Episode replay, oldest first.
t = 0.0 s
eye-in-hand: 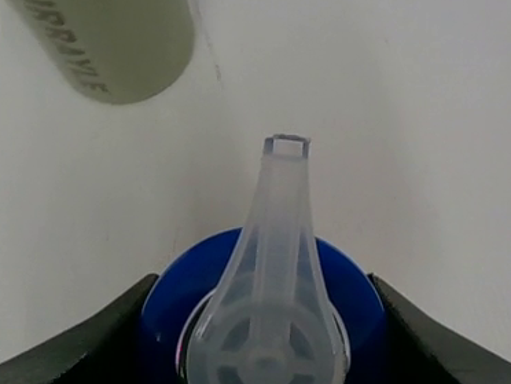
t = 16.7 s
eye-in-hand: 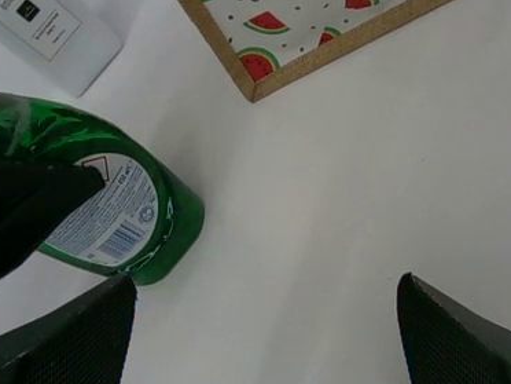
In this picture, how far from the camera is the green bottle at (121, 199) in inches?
12.8 inches.
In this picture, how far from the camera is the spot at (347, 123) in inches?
14.7 inches.
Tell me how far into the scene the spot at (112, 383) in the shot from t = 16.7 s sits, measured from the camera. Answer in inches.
5.0 inches.
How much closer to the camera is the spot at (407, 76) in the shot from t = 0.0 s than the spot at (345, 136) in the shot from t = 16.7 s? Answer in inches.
4.0 inches.
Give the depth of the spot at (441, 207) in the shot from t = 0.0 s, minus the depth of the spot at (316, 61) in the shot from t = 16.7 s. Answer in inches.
-6.1 inches.
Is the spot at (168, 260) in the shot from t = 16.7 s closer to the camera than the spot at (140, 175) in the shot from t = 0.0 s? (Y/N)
N.
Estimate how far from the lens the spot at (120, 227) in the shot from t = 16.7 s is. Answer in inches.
13.1 inches.
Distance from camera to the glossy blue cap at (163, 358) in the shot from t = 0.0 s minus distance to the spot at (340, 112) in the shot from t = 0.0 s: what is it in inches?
-6.4 inches.
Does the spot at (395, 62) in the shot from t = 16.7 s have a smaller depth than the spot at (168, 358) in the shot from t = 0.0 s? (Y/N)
N.
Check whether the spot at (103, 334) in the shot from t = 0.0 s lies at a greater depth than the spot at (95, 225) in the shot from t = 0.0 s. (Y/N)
N.
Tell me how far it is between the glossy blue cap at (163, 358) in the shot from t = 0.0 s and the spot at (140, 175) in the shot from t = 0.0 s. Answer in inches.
6.4 inches.
